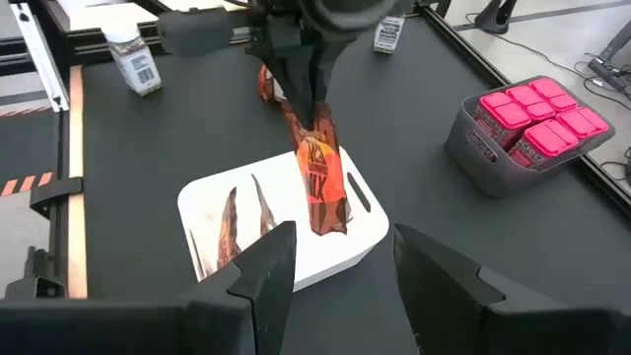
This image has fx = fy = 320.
In terms of distance from the camera, by what margin does the surface at [541, 272] exceed the surface at [202, 240]?
Answer: 87 mm.
Depth estimate for the surface at [345, 254], please.
Answer: 331 mm.
Is the surface at [525, 16] nearer the camera than the surface at [90, 72] is? (Y/N)
Answer: N.
If you stretched a string from the surface at [23, 148] straight to the surface at [345, 254], how long would it be?
Answer: 1786 mm.
